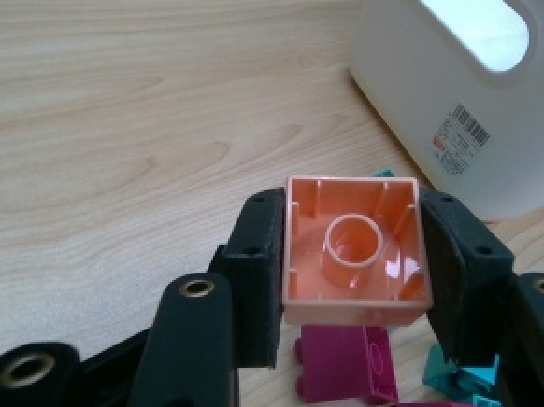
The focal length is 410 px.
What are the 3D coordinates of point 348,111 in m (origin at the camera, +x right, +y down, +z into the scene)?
(0.053, -0.064, 0.278)

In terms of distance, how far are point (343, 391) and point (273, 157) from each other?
136 mm

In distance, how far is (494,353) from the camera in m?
0.07

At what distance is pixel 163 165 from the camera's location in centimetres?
22.5

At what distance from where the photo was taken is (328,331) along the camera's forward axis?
0.544 feet

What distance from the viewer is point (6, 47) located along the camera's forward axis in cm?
25.1

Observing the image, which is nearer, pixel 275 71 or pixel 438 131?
pixel 438 131

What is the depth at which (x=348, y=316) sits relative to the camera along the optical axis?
8.9cm

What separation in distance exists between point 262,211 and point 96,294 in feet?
0.40

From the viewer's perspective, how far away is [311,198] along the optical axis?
103 millimetres

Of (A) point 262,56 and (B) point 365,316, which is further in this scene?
(A) point 262,56

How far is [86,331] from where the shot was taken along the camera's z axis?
0.17 metres

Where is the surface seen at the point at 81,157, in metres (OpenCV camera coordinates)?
(-0.098, -0.024, 0.218)

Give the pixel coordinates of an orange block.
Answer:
(356, 252)

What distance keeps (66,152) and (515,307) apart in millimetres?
216

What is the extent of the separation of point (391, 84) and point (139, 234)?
0.554 feet

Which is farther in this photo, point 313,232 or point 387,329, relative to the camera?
point 387,329

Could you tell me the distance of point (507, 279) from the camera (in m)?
0.07
